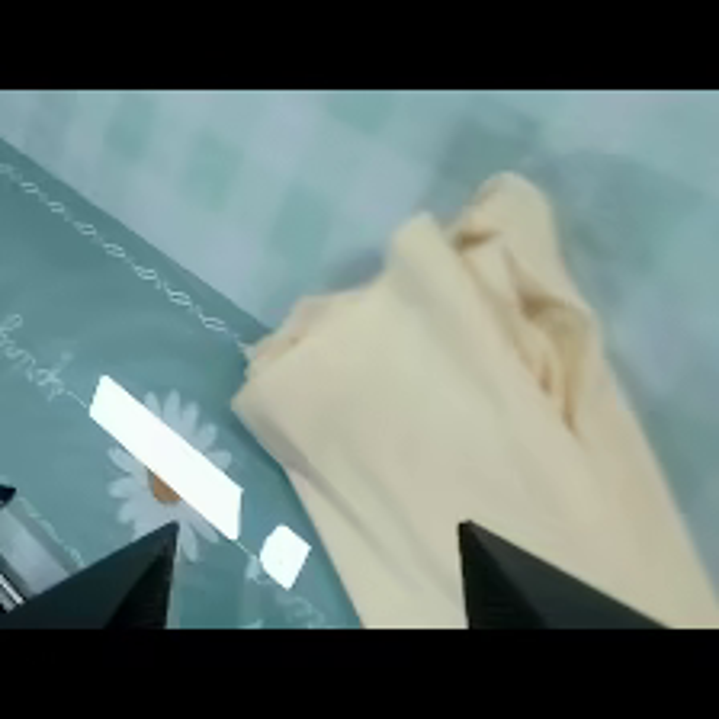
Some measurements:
Out of the point at (210, 367) and the point at (434, 569), closest to the camera is the point at (434, 569).
The range from the camera to the point at (280, 572) is 464 mm.
The point at (672, 547) is at a depth of 323 mm.
Comparing the point at (633, 495) with the point at (377, 576), the object at greater depth is the point at (377, 576).
From the viewpoint of this photo, the point at (296, 364) is 403 mm away.
